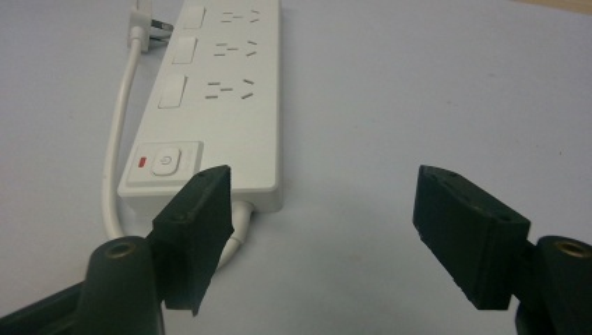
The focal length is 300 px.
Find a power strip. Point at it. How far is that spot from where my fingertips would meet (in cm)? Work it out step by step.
Where the fingertips would meet: at (319, 184), depth ≈ 11.2 cm
Power strip: at (210, 122), depth ≈ 18.5 cm
Forward = object depth − fingertip depth = 18.5 − 11.2 = 7.3 cm
Right of the fingertips ≈ -6.1 cm
Down from the fingertips ≈ -3.4 cm
Distance = √(forward² + right² + down²) = √(7.3² + (-6.1)² + (-3.4)²) = 10.1 cm
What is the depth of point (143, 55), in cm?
26.6
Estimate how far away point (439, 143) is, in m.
0.205
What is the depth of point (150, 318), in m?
0.049
